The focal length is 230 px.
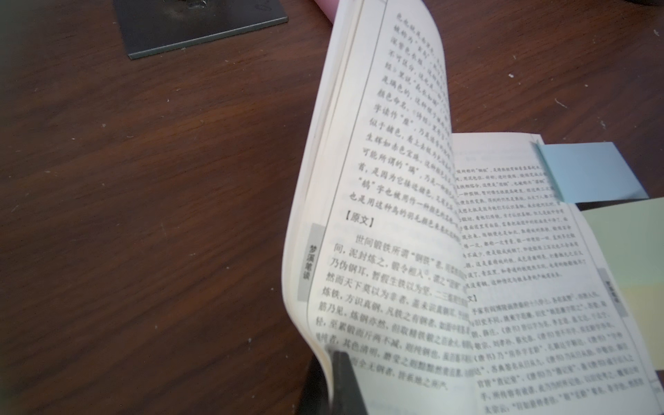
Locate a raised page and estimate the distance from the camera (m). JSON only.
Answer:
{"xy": [377, 180], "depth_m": 0.097}

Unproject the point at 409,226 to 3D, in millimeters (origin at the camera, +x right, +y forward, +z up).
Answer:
(34, 100, -4)

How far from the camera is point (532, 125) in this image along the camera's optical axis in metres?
0.20

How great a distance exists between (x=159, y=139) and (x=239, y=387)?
0.543 ft

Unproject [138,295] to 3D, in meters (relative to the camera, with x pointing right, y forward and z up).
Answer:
(-0.113, 0.136, -0.044)

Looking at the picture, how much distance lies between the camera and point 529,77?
224 millimetres

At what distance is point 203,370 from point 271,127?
0.15 m

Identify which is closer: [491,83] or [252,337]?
[252,337]

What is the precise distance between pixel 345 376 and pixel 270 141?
0.502ft

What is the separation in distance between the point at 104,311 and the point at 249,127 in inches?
5.54

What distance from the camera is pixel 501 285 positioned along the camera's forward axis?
144 millimetres

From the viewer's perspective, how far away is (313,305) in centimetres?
8.5

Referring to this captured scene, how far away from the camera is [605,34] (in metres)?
0.26

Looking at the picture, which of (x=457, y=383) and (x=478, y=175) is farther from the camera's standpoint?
(x=478, y=175)

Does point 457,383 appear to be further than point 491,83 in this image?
No

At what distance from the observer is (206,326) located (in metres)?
0.13

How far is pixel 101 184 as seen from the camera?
15.7 cm

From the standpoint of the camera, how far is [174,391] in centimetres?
12.3
